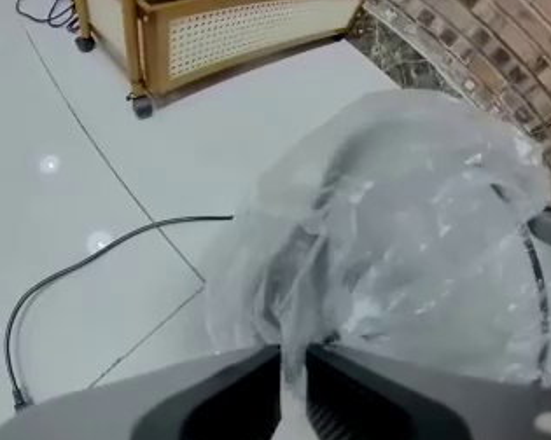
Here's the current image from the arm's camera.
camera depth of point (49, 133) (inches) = 13.9
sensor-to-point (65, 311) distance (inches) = 11.0
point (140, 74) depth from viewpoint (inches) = 13.9
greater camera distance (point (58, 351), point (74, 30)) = point (74, 30)
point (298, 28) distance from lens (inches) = 20.1
